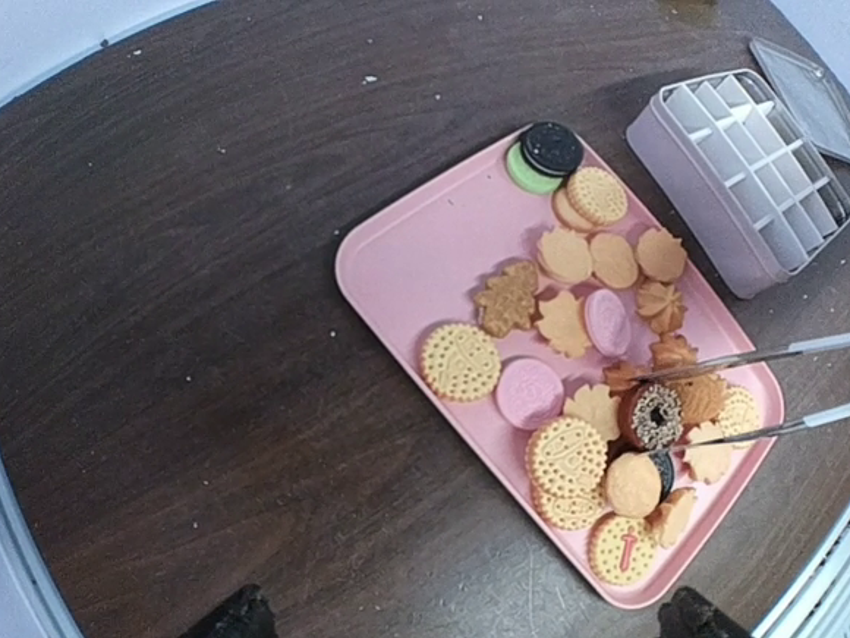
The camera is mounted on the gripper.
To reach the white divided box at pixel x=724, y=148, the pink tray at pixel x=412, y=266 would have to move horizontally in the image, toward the right.
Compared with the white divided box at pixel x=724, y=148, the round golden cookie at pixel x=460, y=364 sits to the left in the photo.
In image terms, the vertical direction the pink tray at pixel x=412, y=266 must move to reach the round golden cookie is down.
